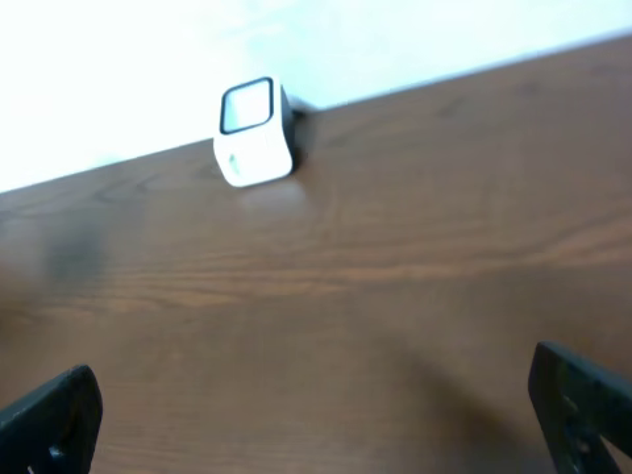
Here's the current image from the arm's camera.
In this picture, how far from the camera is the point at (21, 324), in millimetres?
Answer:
464mm from the camera.
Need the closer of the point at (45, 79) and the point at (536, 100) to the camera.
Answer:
I'd say the point at (536, 100).
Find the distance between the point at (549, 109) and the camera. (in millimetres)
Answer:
I'd estimate 448mm.
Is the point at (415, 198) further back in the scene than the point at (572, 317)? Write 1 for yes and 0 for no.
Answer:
1
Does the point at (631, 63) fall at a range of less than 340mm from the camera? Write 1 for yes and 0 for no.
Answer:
0
